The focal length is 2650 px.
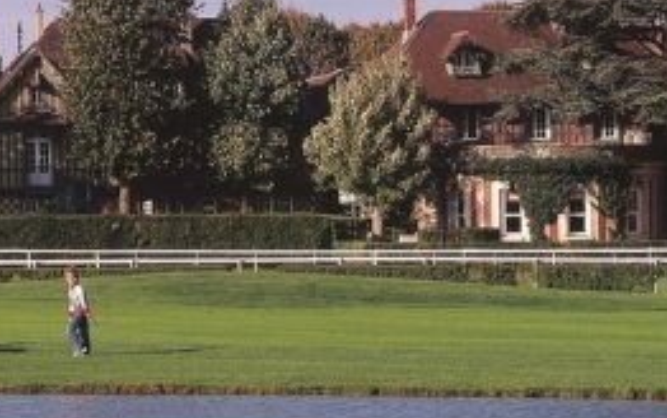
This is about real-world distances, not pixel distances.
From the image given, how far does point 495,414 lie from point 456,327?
22.9 m

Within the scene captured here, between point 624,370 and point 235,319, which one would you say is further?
point 235,319

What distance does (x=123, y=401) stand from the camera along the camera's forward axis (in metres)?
40.3

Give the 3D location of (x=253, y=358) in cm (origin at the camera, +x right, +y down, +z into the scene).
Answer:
(-146, 272, 4841)

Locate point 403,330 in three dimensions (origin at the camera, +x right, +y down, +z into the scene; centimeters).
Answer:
(158, 274, 6042)

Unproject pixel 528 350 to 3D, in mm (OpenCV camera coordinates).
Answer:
(3750, 2725, 51600)

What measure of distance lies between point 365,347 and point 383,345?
1.03 m

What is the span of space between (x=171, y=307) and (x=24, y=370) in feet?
99.3

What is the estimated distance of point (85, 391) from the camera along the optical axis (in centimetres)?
4159

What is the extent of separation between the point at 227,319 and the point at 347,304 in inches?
382

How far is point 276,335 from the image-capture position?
57.9m

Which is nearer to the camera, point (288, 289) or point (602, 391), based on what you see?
point (602, 391)

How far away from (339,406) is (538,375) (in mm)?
5465

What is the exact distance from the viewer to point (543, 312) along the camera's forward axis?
72.0m

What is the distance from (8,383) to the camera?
1644 inches

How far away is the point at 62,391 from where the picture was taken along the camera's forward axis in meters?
41.4

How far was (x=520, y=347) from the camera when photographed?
172 feet

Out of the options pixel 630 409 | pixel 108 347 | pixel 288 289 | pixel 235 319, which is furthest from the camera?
pixel 288 289

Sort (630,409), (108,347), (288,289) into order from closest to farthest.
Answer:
(630,409), (108,347), (288,289)

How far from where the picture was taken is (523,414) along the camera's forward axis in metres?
38.9

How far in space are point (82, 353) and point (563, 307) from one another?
95.7 ft

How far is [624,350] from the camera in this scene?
51.5 m

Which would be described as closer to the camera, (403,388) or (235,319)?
(403,388)
